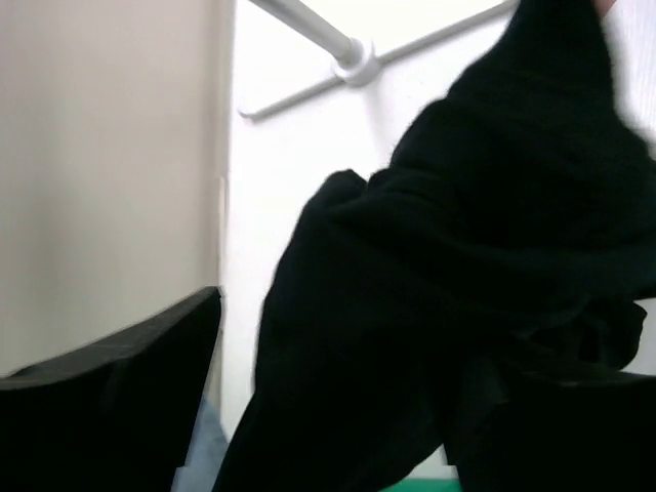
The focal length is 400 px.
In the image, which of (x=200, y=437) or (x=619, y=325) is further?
(x=619, y=325)

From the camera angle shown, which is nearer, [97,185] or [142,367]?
[142,367]

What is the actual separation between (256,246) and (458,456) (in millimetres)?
499

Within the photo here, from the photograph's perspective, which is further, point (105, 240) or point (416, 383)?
point (105, 240)

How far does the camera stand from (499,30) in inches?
15.24

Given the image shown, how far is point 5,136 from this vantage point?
0.40 m

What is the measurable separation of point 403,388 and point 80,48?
541mm

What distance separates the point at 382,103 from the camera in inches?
18.14

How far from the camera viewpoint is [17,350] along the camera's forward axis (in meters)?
0.42

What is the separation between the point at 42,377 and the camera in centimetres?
6.9

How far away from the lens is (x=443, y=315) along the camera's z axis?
9.2 centimetres

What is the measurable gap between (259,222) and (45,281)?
264 mm

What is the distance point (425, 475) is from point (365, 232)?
43.3 cm

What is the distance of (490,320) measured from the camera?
0.09 meters

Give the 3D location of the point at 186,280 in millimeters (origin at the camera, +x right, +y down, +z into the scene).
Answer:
(-219, 43, 606)

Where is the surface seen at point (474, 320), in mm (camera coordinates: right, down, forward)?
(33, 16, 92)

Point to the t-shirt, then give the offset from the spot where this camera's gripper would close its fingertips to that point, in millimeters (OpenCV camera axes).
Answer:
(492, 205), offset (46, -28, -50)

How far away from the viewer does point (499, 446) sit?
77 mm
